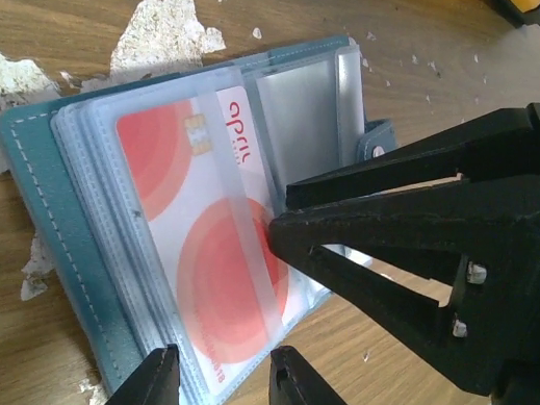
Input: Please report the distance between the fingertips and the flat teal-blue card holder at 35,181.
Output: ~2.5 inches
